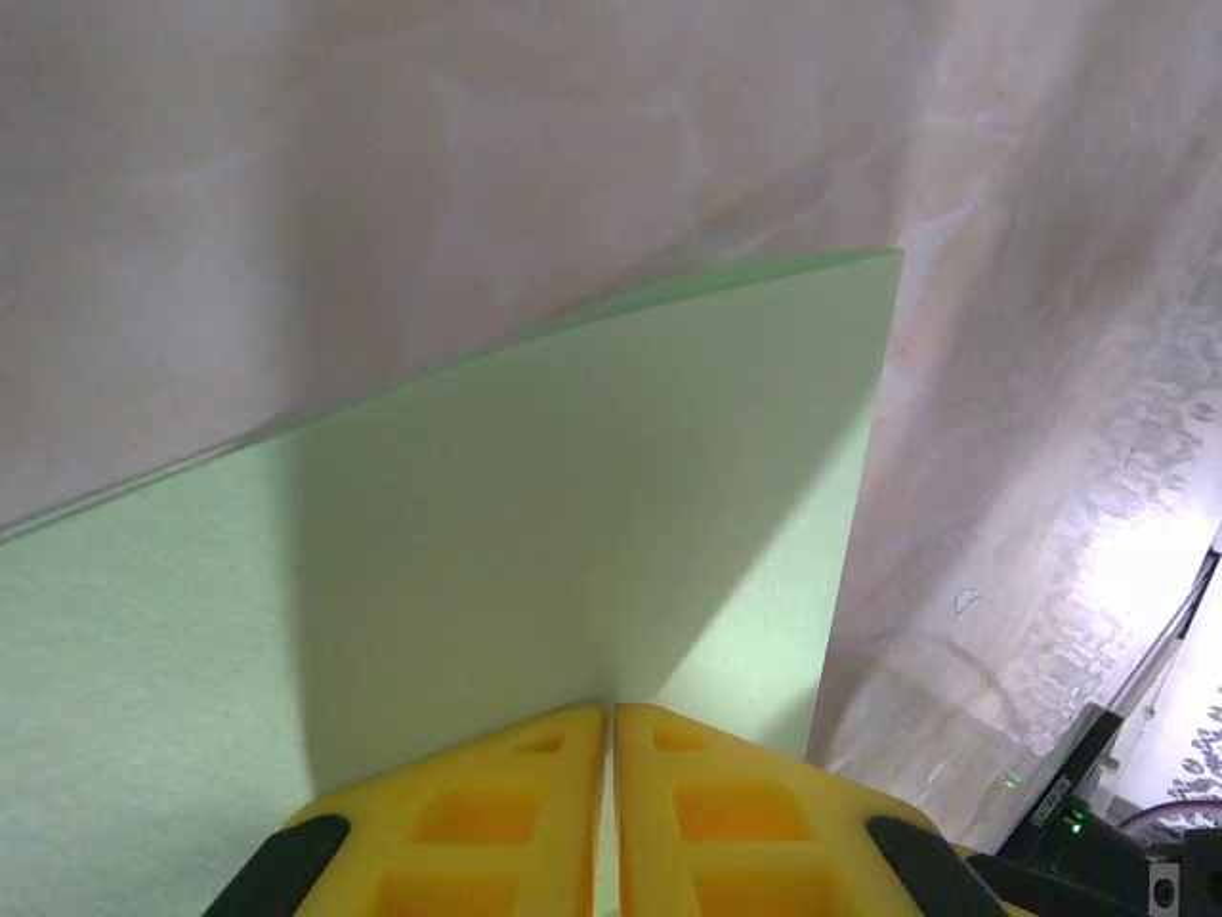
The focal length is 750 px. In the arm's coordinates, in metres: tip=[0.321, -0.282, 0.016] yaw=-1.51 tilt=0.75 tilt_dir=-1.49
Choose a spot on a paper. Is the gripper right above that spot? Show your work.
Paper: at (573, 516)
Spot straight below the gripper: (600, 735)
Error right in the picture ≈ -0.007 m
Error up in the picture ≈ 0.035 m
Picture right, in the arm's axes = (cos(yaw), sin(yaw)) = (cos(-1.51), sin(-1.51)) = (0.061, -0.998)
Picture up, in the arm's axes = (-sin(yaw), cos(yaw)) = (0.998, 0.061)
Move = error right × picture right + error up × picture up = -0.007 × (0.061, -0.998) + 0.035 × (0.998, 0.061) = (0.035, 0.009) m
Goal = tip + move = (0.321, -0.282) + (0.035, 0.009) = (0.356, -0.273) m
Length of the move = √(0.035² + 0.009²) = 0.036 m
Lined up (within 0.02 m)? 0.036 ≥ 0.02, so no
